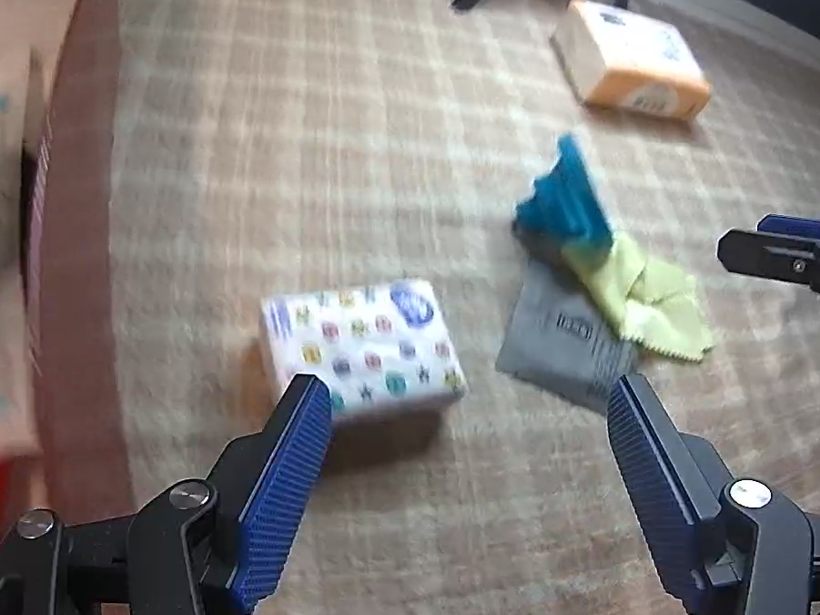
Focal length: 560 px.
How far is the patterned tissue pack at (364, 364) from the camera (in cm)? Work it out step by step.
True size ≈ 5.5 cm
Edge pixels: (351, 288), (375, 421)
Size in the image = sqrt((375 - 351)^2 + (421 - 288)^2) = 135 px
Depth = focal length * true size / size in the image = 560 * 5.5 / 135 = 22.8 cm
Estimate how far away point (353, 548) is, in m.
0.20
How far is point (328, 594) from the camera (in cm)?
18.2
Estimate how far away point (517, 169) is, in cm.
34.2
